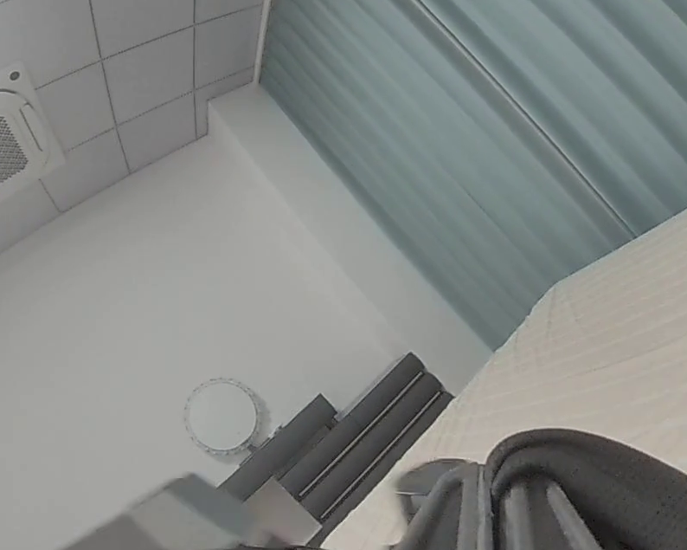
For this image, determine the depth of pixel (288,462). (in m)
Close to 2.731 m.
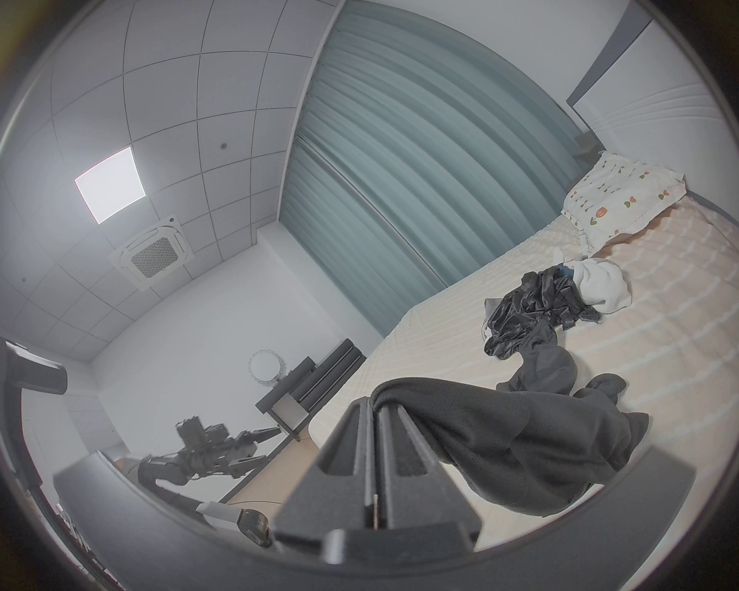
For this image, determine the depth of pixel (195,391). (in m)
Close to 2.141 m.
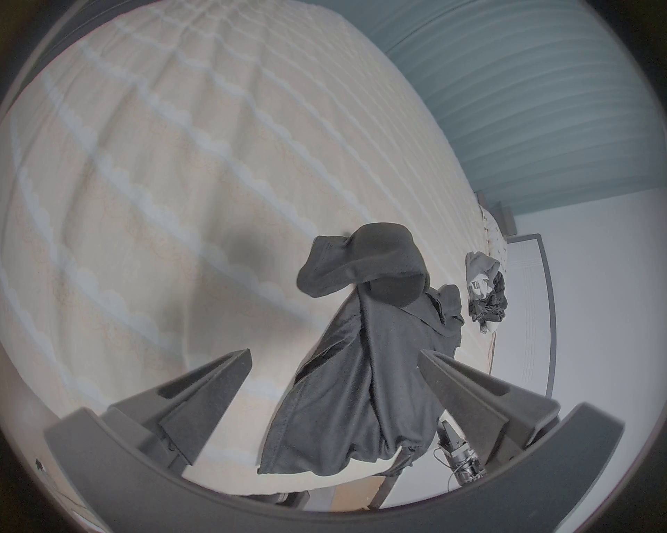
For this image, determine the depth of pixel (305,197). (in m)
Close to 0.180 m.
